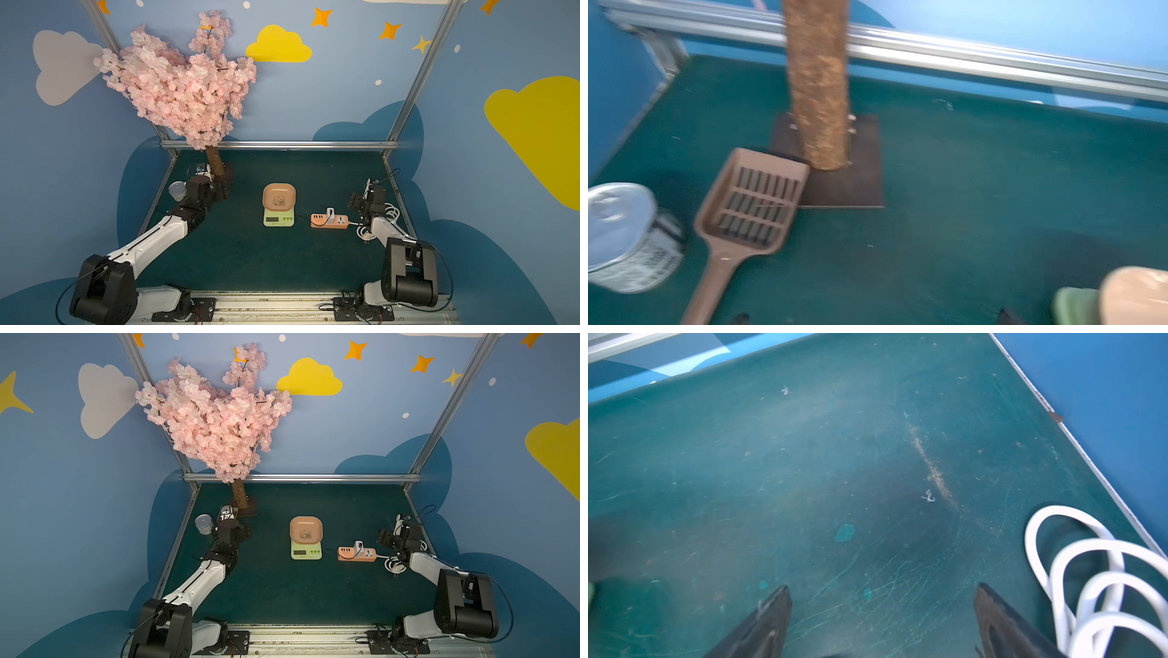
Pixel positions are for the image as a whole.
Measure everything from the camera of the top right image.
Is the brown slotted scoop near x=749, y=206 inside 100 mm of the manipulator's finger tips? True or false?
False.

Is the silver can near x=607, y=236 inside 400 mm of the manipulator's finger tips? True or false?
True.

